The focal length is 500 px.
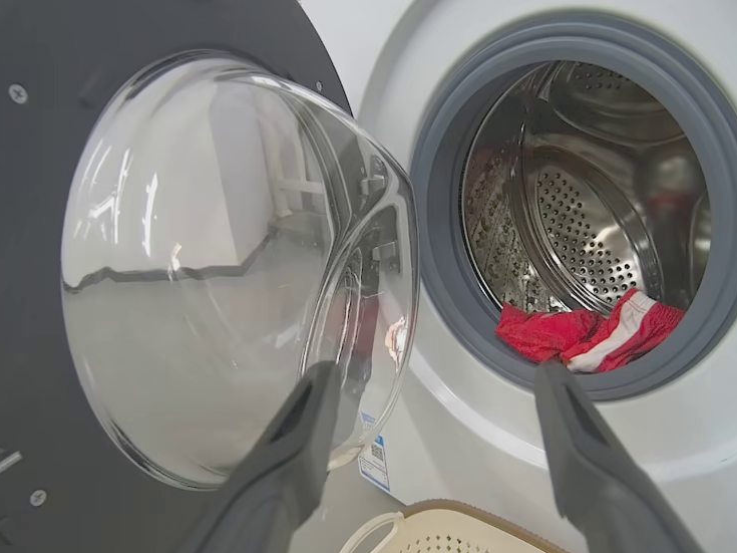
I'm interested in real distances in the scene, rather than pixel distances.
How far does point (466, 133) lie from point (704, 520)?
42.8cm

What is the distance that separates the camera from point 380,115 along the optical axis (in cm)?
54.4

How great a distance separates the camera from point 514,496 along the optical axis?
0.519 m

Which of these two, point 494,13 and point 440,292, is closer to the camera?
point 494,13

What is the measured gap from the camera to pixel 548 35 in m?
0.389

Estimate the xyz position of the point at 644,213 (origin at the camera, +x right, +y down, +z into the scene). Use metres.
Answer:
(0.402, -0.094, 0.695)

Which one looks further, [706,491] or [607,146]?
[607,146]

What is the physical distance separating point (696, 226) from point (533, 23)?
1.372 ft

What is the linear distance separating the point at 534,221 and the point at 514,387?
0.427 meters

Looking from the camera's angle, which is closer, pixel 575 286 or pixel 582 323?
pixel 582 323

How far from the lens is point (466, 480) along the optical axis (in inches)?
22.65

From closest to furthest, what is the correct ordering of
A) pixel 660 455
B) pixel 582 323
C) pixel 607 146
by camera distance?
pixel 660 455 < pixel 582 323 < pixel 607 146

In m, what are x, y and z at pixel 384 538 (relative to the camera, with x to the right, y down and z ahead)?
(0.016, 0.298, 0.531)

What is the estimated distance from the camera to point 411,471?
65.9cm

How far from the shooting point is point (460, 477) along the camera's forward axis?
0.582 meters

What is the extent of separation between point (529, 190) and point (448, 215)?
1.103 feet

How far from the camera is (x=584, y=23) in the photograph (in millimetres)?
364

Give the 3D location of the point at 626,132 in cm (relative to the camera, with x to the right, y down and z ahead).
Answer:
(36.1, -20.3, 68.3)

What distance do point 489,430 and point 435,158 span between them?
0.302m

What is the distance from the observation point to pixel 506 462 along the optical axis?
514mm

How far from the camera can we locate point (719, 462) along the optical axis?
1.131ft

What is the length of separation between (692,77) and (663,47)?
30 mm

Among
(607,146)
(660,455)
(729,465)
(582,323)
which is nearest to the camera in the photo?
(729,465)
